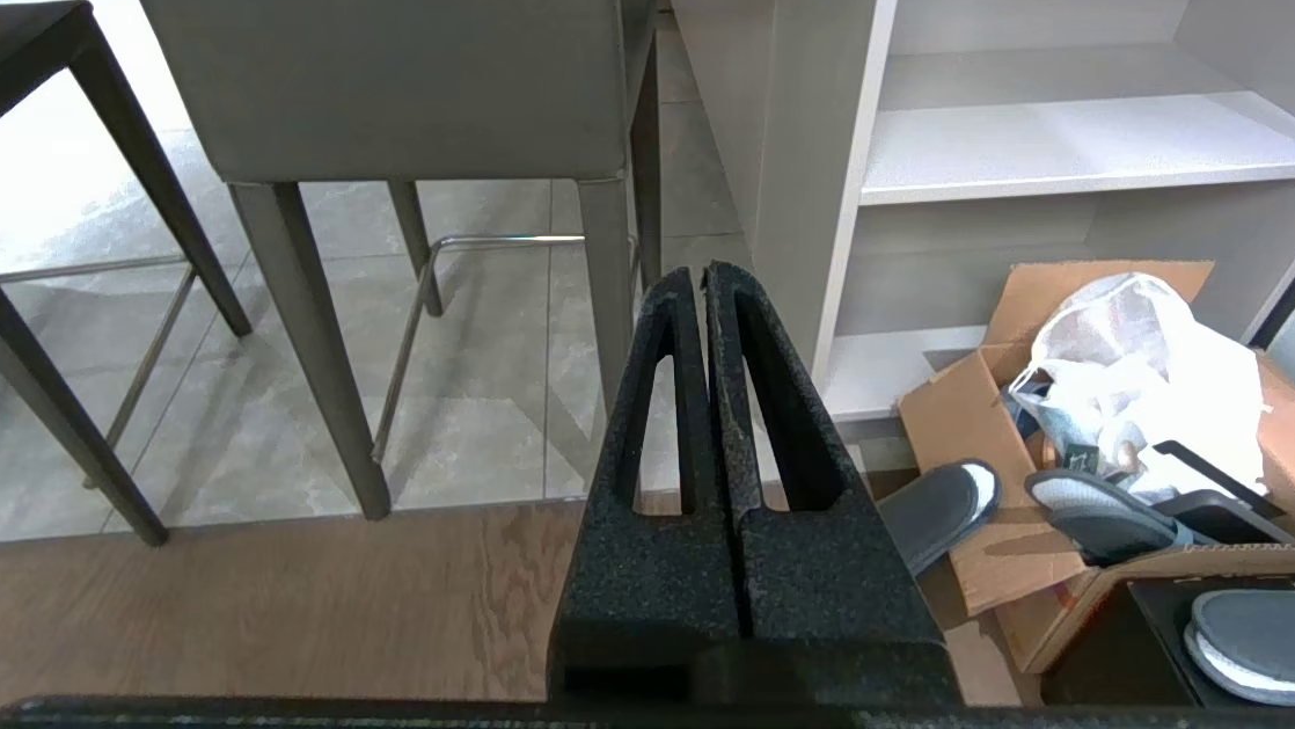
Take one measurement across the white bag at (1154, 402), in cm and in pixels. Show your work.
Physical size ~ 26.2 cm
Edge pixels: (1050, 319), (1265, 491)
Size in pixels = sqrt((1265 - 1050)**2 + (491 - 319)**2) = 275 px
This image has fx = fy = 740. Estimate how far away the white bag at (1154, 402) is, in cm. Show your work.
Depth = focal length * physical size / size in pixels = 740 * 26.2 / 275 = 70.5 cm
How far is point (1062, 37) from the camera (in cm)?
94.7
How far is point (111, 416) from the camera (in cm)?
110.6
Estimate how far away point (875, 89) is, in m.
0.638
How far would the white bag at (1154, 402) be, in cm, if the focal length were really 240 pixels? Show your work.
Depth = focal length * physical size / size in pixels = 240 * 26.2 / 275 = 22.9 cm
